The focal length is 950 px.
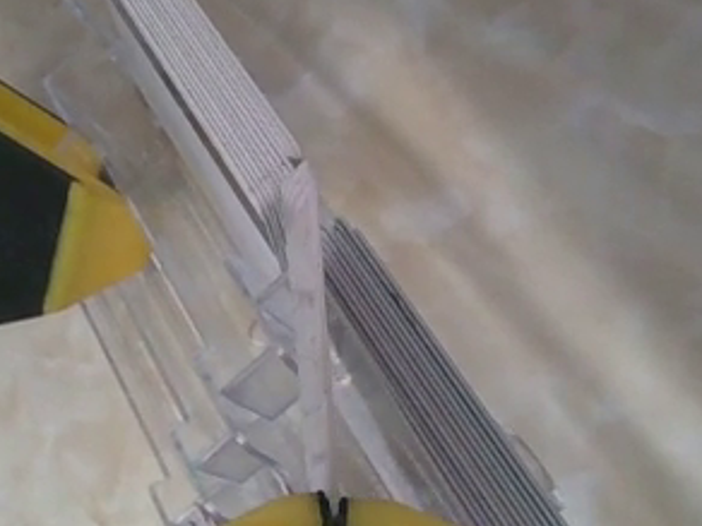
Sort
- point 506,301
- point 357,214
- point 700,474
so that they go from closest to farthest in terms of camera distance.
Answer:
point 700,474, point 506,301, point 357,214

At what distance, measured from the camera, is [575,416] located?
0.24 m

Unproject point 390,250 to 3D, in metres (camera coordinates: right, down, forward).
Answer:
(0.011, -0.004, 0.272)

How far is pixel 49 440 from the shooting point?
1.009ft

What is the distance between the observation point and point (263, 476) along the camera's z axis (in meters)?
0.27

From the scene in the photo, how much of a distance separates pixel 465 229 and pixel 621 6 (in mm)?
76

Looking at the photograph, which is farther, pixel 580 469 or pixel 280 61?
pixel 280 61

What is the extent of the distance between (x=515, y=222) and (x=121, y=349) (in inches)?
5.21

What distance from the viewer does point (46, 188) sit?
0.757 feet

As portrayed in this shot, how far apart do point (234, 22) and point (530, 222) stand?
0.13 m

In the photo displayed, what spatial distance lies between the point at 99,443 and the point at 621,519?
0.520 ft

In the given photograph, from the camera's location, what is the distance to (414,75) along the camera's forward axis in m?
0.28

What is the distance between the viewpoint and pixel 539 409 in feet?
0.80

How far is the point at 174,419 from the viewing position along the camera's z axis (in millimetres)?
290

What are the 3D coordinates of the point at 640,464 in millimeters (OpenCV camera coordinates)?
(70, 48, 232)

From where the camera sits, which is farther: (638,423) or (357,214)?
(357,214)

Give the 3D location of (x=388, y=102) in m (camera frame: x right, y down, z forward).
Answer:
(0.011, -0.049, 0.282)

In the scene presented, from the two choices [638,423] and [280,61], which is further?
[280,61]

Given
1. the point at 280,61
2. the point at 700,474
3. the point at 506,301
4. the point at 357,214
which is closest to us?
the point at 700,474

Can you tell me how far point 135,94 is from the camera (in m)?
0.33

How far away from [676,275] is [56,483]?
19.8 cm

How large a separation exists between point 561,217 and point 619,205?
0.050ft

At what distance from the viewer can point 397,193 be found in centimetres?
27.5
